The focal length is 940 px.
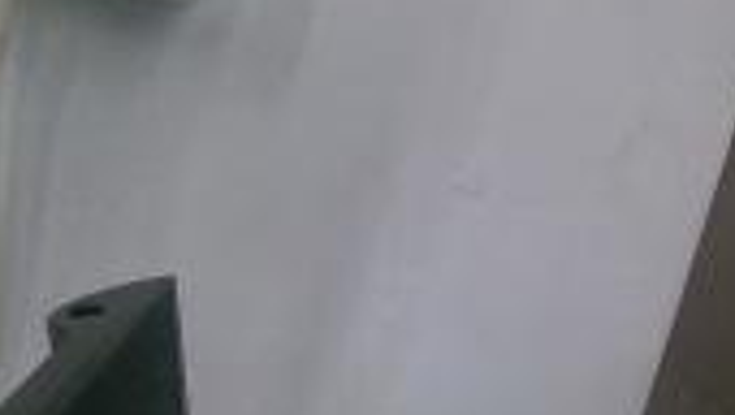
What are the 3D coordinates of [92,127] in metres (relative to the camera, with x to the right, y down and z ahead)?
(-0.064, -0.018, 0.227)

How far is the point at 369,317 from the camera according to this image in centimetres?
23.5

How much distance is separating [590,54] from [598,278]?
5.5 cm

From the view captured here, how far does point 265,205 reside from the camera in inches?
9.10

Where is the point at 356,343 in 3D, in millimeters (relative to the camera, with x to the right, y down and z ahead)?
(-2, 35, 236)

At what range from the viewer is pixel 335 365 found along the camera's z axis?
236 mm

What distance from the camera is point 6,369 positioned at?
0.233 meters

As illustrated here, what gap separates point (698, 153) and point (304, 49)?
0.100m

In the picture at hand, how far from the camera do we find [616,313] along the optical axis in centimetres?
23.8

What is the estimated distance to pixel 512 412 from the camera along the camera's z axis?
239 millimetres

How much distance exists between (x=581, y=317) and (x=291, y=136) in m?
0.086

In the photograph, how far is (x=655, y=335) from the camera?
0.782 feet

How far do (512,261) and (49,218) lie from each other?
11.2 centimetres

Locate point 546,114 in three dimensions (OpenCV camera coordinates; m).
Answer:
(0.044, -0.022, 0.232)

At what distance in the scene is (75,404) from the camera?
0.271ft

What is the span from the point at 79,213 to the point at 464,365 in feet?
0.332

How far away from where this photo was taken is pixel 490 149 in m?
0.232

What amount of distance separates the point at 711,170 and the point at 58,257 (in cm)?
16.2
